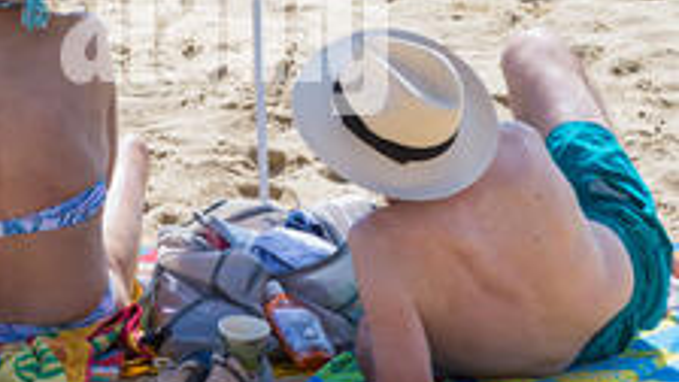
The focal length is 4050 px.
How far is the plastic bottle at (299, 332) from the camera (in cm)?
817.2
